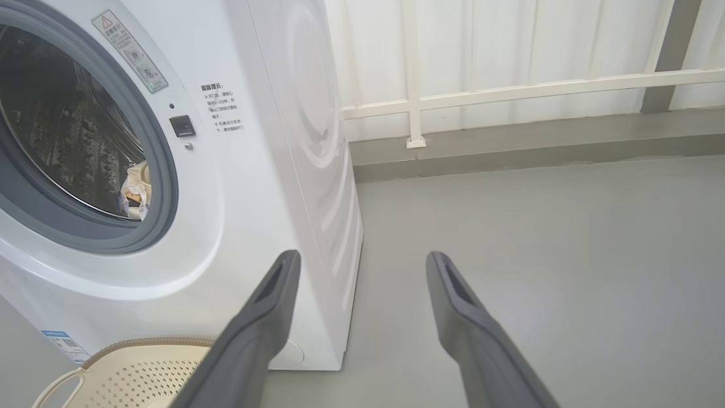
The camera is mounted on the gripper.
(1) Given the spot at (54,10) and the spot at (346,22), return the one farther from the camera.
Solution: the spot at (346,22)
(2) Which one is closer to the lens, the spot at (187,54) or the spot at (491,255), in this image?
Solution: the spot at (187,54)
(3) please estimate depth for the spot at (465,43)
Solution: approximately 1.108m
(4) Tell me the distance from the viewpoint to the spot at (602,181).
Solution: approximately 0.964m
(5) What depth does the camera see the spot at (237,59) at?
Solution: approximately 0.294m
